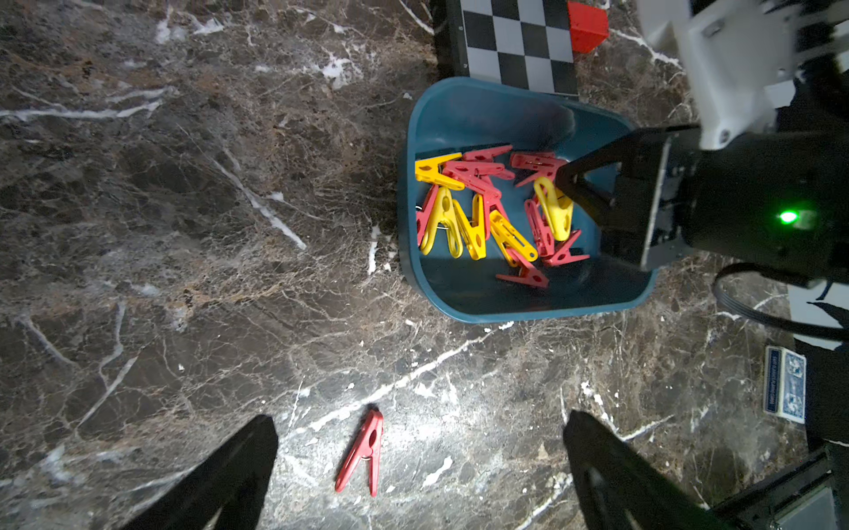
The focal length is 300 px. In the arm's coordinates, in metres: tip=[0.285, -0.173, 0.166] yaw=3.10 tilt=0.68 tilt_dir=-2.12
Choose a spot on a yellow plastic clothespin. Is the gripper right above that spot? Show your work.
Yellow plastic clothespin: pixel (553, 213)
Where the gripper would land: (346, 347)
Gap right in the picture ~ 0.156 m
Gap up in the picture ~ 0.100 m
Picture right, in the arm's axes = (cos(yaw), sin(yaw)) = (cos(3.10), sin(3.10)) = (-0.999, 0.042)
Picture up, in the arm's axes = (-sin(yaw), cos(yaw)) = (-0.042, -0.999)
Move = gap right * picture right + gap up * picture up = 0.156 * (-0.999, 0.042) + 0.100 * (-0.042, -0.999) = (-0.160, -0.093) m
Target = tip + move = (0.285, -0.173) + (-0.160, -0.093) = (0.125, -0.266) m
Distance to move = sqrt((-0.160)**2 + (-0.093)**2) = 0.185 m
Lined up (within 0.02 m)? 0.185 >= 0.02, so no
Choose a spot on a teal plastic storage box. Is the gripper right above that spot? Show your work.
Teal plastic storage box: pixel (477, 105)
Where the gripper would land: (346, 347)
Gap right in the picture ~ 0.091 m
Gap up in the picture ~ 0.179 m
Picture right, in the arm's axes = (cos(yaw), sin(yaw)) = (cos(3.10), sin(3.10)) = (-0.999, 0.042)
Picture up, in the arm's axes = (-sin(yaw), cos(yaw)) = (-0.042, -0.999)
Move = gap right * picture right + gap up * picture up = 0.091 * (-0.999, 0.042) + 0.179 * (-0.042, -0.999) = (-0.098, -0.175) m
Target = tip + move = (0.285, -0.173) + (-0.098, -0.175) = (0.187, -0.348) m
Distance to move = sqrt((-0.098)**2 + (-0.175)**2) = 0.201 m
Lined up (within 0.02 m)? 0.201 >= 0.02, so no
